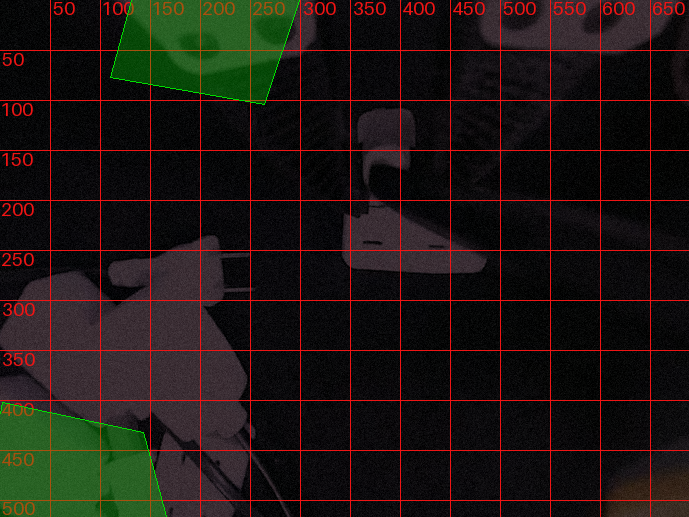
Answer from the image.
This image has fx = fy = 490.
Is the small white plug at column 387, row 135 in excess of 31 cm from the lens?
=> no
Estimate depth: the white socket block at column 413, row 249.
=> Its depth is about 15.6 cm.
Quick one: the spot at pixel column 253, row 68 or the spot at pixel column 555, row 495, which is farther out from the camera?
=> The spot at pixel column 555, row 495.
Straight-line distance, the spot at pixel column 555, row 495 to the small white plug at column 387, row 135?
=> Looks like 16.4 cm.
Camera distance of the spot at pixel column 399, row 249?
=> Somewhere near 15.6 cm.
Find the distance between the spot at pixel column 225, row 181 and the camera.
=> Estimated at 17.7 cm.
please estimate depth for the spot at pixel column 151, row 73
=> It's roughly 17.1 cm from the lens.
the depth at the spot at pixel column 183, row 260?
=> I'd estimate 17.4 cm.
